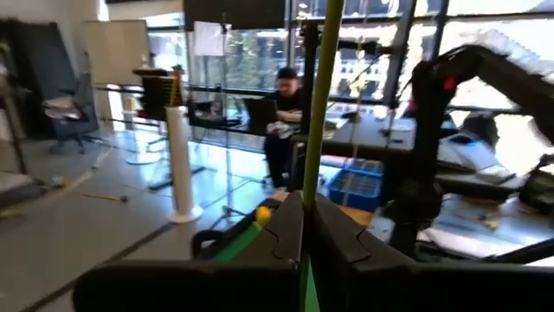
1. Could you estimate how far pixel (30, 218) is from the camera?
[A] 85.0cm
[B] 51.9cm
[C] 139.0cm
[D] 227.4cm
D
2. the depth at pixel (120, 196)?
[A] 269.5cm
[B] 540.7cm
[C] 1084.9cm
A
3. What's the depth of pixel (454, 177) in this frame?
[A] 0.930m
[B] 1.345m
A
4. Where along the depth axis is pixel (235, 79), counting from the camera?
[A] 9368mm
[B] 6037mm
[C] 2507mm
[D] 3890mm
D
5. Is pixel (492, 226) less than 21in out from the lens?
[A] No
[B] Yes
A
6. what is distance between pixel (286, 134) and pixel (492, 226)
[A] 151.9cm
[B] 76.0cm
A
